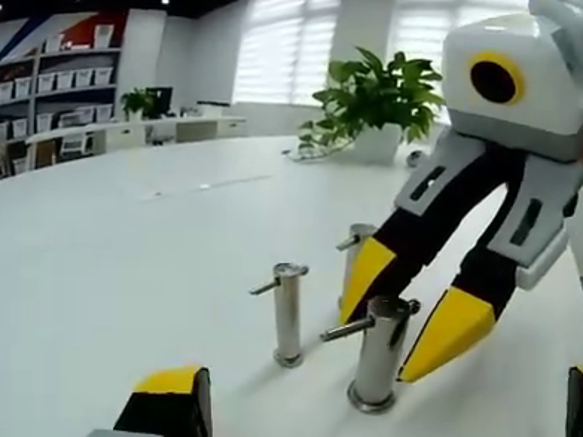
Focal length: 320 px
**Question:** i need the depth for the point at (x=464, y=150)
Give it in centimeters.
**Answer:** It's 14.8 centimeters away.

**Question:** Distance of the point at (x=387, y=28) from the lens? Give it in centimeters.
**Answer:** Looks like 245.6 centimeters.

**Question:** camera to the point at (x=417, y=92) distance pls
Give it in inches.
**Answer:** It's roughly 31.3 inches from the lens.

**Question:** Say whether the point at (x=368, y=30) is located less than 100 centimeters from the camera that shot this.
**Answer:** No

